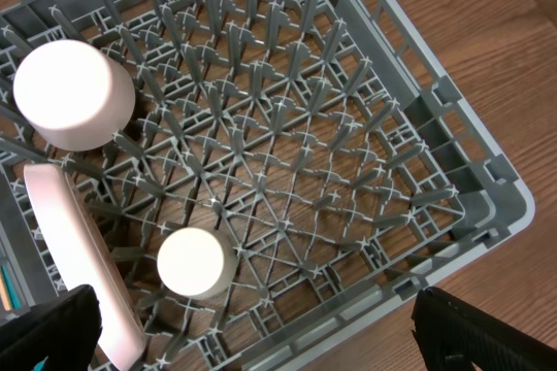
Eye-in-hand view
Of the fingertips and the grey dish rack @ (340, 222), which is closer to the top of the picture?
the grey dish rack @ (340, 222)
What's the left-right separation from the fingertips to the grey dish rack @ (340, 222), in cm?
right 9.8
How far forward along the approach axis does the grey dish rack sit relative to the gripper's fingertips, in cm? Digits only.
27.4
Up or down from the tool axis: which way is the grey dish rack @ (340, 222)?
down
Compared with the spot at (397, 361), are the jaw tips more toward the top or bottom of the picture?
top
